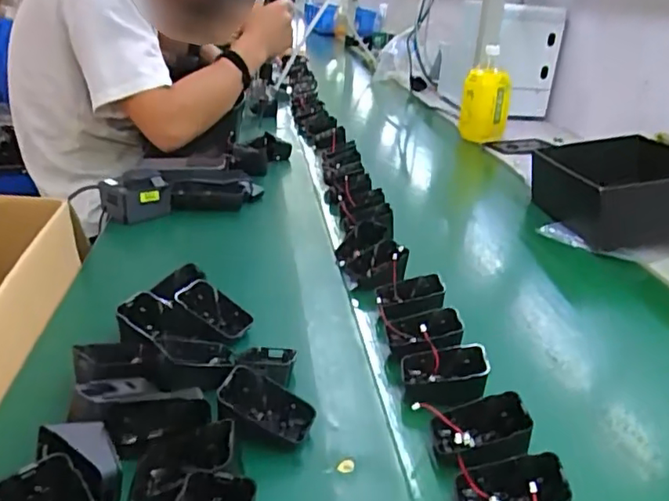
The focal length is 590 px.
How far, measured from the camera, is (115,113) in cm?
109.2

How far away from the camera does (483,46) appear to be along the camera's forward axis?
4.368 ft

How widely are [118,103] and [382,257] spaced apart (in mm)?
641

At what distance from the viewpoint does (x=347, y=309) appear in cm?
60.7

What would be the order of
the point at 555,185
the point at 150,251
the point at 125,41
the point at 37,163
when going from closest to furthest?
the point at 150,251 < the point at 555,185 < the point at 125,41 < the point at 37,163

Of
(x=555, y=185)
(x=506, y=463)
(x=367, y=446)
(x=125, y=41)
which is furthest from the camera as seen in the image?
(x=125, y=41)

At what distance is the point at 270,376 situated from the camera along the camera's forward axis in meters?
0.45

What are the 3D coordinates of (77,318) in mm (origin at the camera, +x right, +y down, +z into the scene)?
(-311, 82, 719)

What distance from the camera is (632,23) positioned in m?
1.34

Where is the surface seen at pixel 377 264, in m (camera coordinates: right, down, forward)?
(0.049, 0.016, 0.675)

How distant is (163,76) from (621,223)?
0.77m

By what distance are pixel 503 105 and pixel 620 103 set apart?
1.353 feet

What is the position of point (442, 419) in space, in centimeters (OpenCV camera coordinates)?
(8.0, 12.5, 43.9)

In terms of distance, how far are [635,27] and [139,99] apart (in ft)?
3.60

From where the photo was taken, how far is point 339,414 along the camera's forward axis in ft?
1.53

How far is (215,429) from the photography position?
0.39 metres

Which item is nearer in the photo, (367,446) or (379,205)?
(367,446)

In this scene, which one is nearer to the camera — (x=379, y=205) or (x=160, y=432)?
(x=160, y=432)

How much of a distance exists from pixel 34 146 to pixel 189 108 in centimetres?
33.0

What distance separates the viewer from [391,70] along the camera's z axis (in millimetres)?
2196

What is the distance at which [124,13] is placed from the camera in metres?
1.01

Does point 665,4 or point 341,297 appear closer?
point 341,297

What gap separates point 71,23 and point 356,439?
92.6 centimetres
